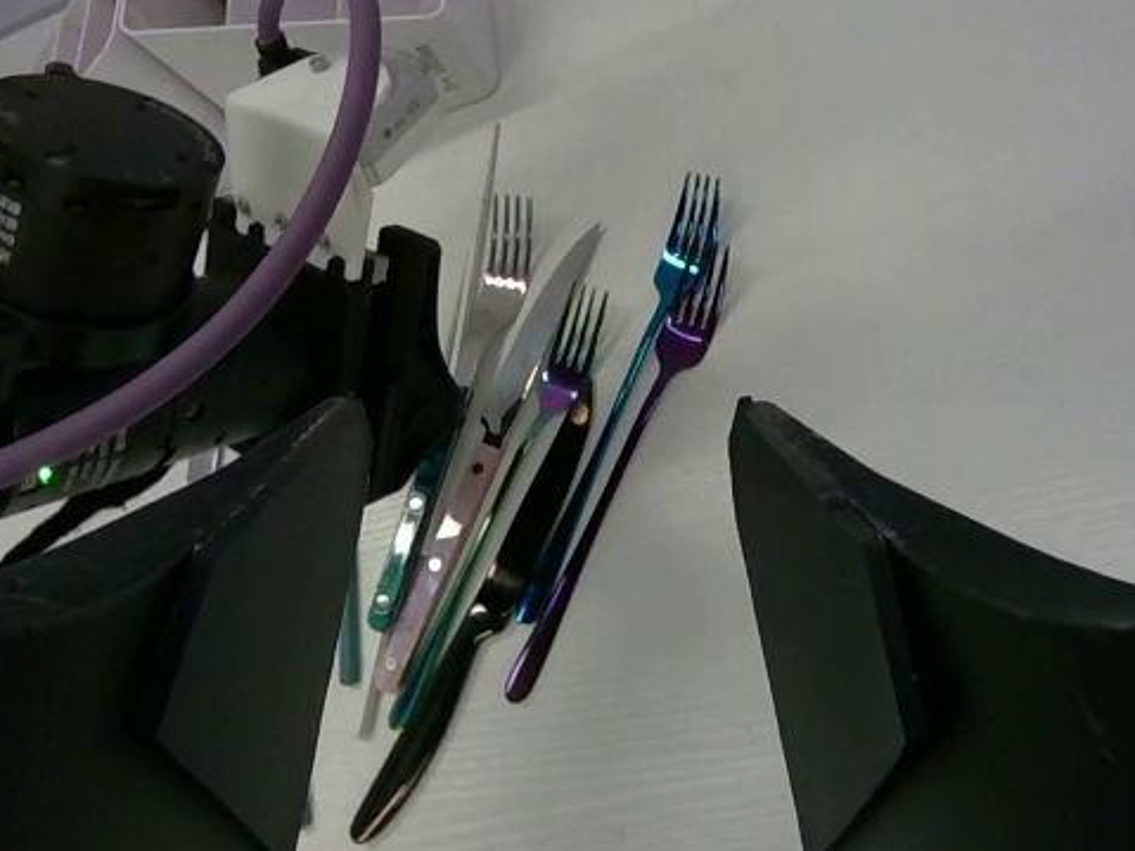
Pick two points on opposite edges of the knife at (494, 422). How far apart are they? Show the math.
True size ≈ 22.0 cm
Edges: (379, 691), (571, 247)
Size in pixels = √((571 - 379)² + (691 - 247)²) = 484 px
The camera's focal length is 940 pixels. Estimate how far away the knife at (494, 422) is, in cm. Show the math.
Depth = focal length × true size / size in pixels = 940 × 22.0 / 484 = 42.7 cm
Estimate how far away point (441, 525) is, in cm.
42.5
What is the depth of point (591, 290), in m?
0.447
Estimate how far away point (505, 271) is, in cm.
47.0
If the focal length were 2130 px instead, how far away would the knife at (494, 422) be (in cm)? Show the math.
Depth = focal length × true size / size in pixels = 2130 × 22.0 / 484 = 96.8 cm
